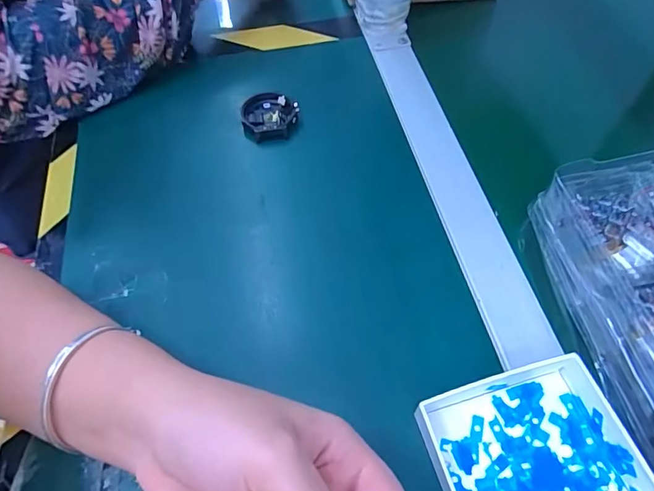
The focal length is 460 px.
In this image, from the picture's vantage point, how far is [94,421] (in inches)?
8.01

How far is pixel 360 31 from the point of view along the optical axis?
489 millimetres

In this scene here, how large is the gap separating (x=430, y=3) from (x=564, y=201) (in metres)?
0.325

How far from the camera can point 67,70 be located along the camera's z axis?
1.294ft

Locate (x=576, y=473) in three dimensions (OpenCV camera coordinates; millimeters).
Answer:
(137, 125, 251)

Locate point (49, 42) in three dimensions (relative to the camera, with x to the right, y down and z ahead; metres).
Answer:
(-0.232, -0.170, 0.383)

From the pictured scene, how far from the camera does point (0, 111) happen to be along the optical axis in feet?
1.276

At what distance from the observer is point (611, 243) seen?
0.287 meters

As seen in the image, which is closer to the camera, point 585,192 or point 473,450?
point 473,450

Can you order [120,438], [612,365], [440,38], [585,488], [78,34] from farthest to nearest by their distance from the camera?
[440,38] → [78,34] → [612,365] → [585,488] → [120,438]

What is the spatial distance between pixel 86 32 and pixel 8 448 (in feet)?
1.077

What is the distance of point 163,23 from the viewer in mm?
425

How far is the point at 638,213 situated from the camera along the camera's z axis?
11.56 inches

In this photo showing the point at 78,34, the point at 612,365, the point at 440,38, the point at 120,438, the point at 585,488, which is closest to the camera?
the point at 120,438

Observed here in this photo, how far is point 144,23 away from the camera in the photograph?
41.3 centimetres

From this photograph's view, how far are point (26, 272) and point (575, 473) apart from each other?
1.091ft

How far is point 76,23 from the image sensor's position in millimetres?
392

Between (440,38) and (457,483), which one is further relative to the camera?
(440,38)

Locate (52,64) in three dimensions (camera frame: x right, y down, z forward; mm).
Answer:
(-230, -152, 384)

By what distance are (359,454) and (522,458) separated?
115mm

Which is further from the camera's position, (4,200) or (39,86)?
(4,200)

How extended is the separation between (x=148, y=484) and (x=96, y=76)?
0.357 m
